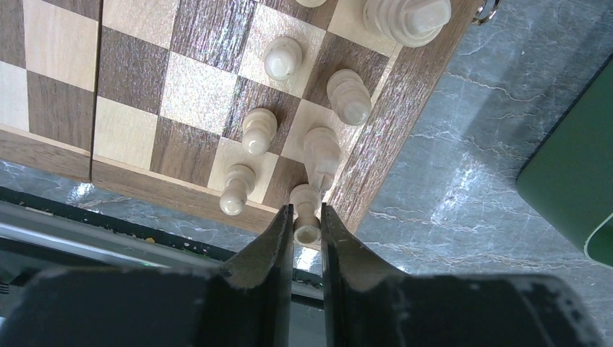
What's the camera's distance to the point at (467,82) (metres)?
Roughly 0.166 metres.
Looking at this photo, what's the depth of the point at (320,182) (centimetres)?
The camera is 12.4 centimetres from the point at (320,182).
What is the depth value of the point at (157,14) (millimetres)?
126 millimetres.
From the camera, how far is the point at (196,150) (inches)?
That's 6.1 inches.
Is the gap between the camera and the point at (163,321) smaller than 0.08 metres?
Yes
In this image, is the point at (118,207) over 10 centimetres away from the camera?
Yes
